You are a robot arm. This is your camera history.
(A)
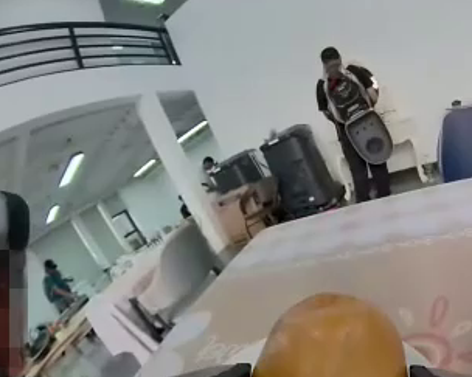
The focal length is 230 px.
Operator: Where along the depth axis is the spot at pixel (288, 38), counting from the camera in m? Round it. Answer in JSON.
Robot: {"result_m": 2.7}
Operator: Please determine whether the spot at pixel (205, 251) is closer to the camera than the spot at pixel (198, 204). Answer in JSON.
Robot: {"result": true}
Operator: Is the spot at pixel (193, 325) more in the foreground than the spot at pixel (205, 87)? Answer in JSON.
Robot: {"result": true}
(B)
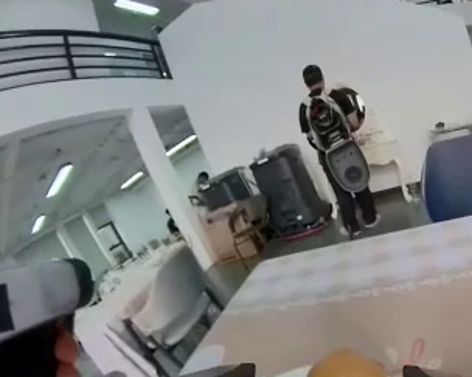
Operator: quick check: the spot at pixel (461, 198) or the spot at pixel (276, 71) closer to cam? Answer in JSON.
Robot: {"result": "spot at pixel (461, 198)"}
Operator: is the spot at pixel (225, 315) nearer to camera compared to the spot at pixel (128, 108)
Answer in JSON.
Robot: {"result": true}
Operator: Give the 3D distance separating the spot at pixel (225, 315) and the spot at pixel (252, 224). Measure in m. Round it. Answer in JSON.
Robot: {"result_m": 2.4}
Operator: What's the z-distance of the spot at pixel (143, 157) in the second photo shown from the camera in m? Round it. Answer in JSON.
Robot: {"result_m": 3.2}
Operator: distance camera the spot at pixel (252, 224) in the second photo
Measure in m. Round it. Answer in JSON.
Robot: {"result_m": 2.7}
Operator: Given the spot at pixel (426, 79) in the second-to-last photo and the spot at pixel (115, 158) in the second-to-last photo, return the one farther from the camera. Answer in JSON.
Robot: {"result": "spot at pixel (115, 158) in the second-to-last photo"}
